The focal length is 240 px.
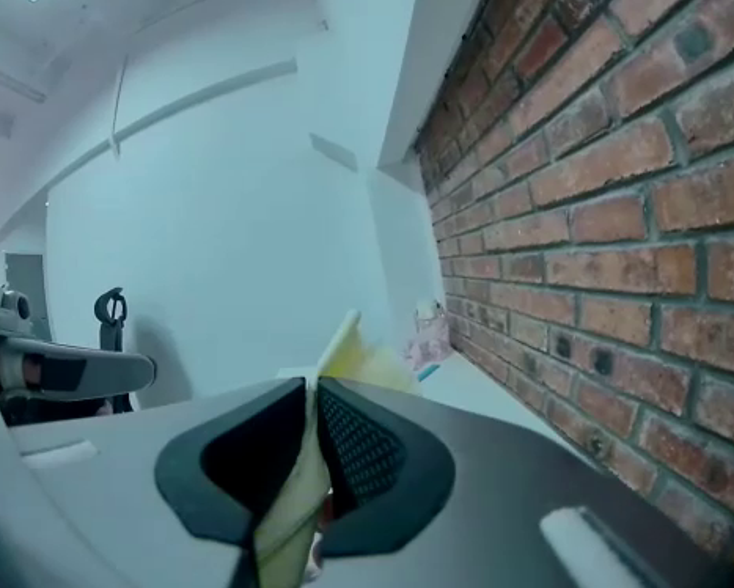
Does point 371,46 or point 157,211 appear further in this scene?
point 157,211

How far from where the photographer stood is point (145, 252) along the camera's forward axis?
88.5 centimetres

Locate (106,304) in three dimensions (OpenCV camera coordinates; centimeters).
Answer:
(-106.3, 8.7, 62.6)

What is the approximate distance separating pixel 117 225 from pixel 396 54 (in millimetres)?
1573

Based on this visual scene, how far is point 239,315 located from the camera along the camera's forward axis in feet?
3.15

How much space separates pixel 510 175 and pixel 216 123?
4.207 ft

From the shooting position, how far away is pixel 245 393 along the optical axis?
0.280 feet

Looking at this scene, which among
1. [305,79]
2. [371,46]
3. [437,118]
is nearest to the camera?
[371,46]

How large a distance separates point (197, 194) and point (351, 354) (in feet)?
3.95

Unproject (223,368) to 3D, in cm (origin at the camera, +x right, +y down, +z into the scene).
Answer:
(-65.7, 37.6, 98.0)

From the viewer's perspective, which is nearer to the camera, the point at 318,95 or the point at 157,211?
the point at 318,95

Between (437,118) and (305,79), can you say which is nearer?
(437,118)

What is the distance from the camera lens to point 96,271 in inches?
33.80

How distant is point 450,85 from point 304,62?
0.80 metres

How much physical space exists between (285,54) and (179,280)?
129.3 cm

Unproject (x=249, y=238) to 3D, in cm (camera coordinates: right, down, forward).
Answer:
(-51.2, -24.0, 92.9)

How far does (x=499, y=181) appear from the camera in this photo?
414 mm

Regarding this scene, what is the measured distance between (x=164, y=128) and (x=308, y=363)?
58.75 inches

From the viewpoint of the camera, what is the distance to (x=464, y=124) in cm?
45.2

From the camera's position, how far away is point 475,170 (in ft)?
1.57

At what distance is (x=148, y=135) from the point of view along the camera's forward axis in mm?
797

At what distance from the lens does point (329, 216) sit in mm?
944

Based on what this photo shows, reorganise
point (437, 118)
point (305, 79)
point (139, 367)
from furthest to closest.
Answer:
point (305, 79) > point (437, 118) > point (139, 367)
